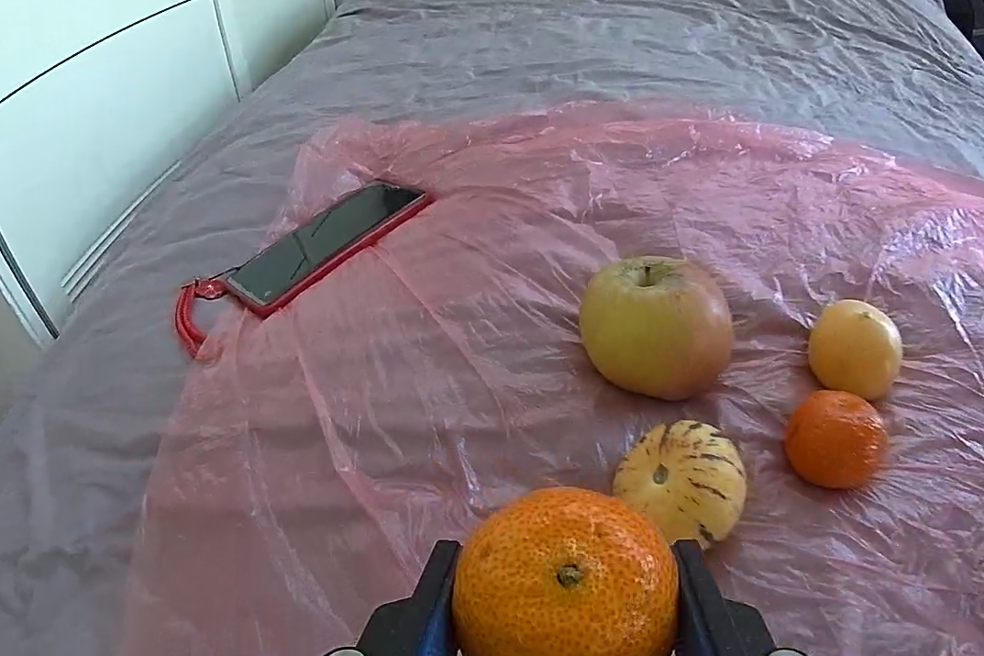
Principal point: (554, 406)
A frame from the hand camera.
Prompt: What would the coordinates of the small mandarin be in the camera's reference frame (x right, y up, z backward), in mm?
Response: (116, -11, -216)

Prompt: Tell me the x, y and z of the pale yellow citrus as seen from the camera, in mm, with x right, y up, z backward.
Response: (145, 31, -249)

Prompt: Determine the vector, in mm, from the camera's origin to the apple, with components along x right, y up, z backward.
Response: (42, 37, -243)

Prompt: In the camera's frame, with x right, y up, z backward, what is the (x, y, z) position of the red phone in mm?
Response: (-168, 120, -368)

